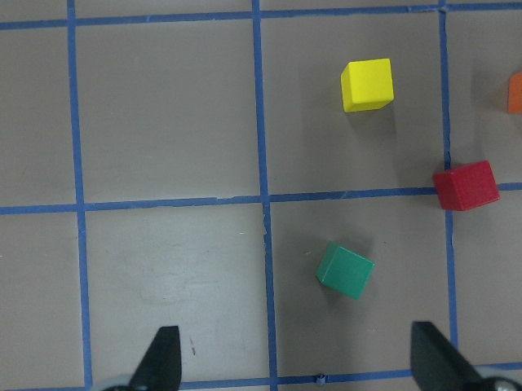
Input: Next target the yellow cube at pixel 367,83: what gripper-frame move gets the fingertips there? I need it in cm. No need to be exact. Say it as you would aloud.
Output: right by eleven centimetres; up by sixteen centimetres; forward by thirty centimetres
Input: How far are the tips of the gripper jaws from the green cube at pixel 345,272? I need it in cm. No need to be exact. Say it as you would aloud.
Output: thirty centimetres
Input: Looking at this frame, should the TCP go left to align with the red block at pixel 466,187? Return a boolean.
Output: false
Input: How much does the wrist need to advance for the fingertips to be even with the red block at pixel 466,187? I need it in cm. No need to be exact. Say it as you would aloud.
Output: twenty-nine centimetres
